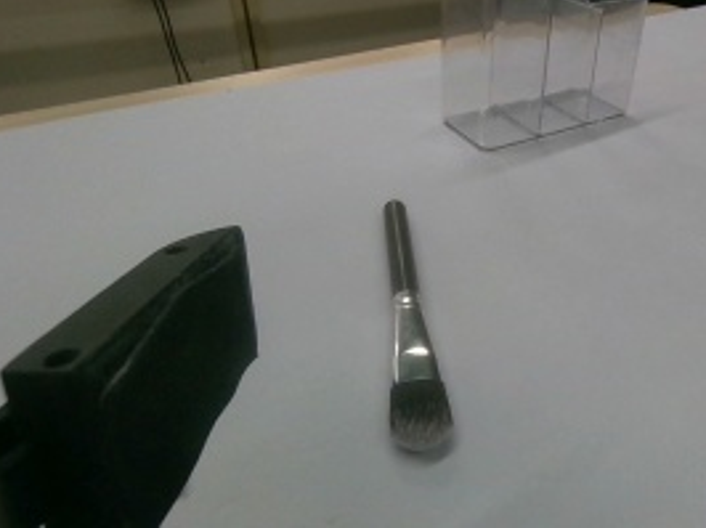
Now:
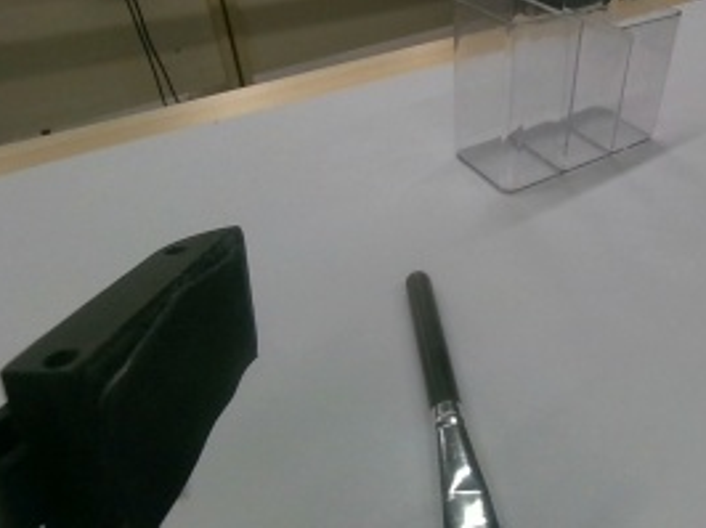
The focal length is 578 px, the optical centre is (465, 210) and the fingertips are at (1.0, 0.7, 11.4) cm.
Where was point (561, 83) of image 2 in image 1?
[539, 58]
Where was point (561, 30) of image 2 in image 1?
[539, 6]
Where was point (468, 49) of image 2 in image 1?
[455, 20]
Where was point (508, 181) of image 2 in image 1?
[487, 142]
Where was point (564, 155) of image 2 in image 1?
[540, 123]
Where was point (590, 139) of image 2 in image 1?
[567, 112]
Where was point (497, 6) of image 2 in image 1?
out of view
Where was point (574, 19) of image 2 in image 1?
out of view
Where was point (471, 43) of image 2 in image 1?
[457, 14]
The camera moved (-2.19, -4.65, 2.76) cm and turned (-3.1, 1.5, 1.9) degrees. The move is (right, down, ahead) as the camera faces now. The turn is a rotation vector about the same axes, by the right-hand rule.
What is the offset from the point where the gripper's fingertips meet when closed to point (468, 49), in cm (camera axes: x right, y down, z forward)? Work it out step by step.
Same point in image 1: (455, 20)
Lens distortion: small
Corrected for the turn = (455, 20) rotated by (3.1, -1.5, -1.9) degrees = (433, -15)
Parallax in y = -15 - 49 = -64 px
Pixels from centre = -15 - 210 = -225 px
Depth = (focal length × move down - pixels from centre × move ahead) / parallax = (578 × (-4.65) - (-225) × 2.76) / (-64) = (-2687.7 - (-621)) / (-64) = -2066.7 / (-64) = 32.3 cm
Right of the camera = (x - centre x) × depth / focal length = (468 - 465) × 32.3 / 578 = 0.2 cm
Down from the camera = (y - centre y) × depth / focal length = (49 - 210) × 32.3 / 578 = -9.0 cm
Offset = (right, down, depth) - fingertips = (0.2, -9.0, 32.3) - (1.0, 0.7, 11.4) = (-0.8, -9.7, 20.9) cm
Would the fingertips close on that exact spot? no
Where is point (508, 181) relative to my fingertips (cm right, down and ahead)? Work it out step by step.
Same point in image 1: (487, 142)
Lens distortion: small
Corrected for the turn = (487, 142) rotated by (3.1, -1.5, -1.9) degrees = (469, 110)
Parallax in y = 110 - 181 = -71 px
Pixels from centre = 110 - 210 = -100 px
Depth = (focal length × move down - pixels from centre × move ahead) / parallax = (578 × (-4.65) - (-100) × 2.76) / (-71) = (-2687.7 - (-276)) / (-71) = -2411.7 / (-71) = 34.0 cm
Right of the camera = (x - centre x) × depth / focal length = (508 - 465) × 34.0 / 578 = 2.5 cm
Down from the camera = (y - centre y) × depth / focal length = (181 - 210) × 34.0 / 578 = -1.7 cm
Offset = (right, down, depth) - fingertips = (2.5, -1.7, 34.0) - (1.0, 0.7, 11.4) = (1.5, -2.4, 22.6) cm
Would the fingertips close on that exact spot? no
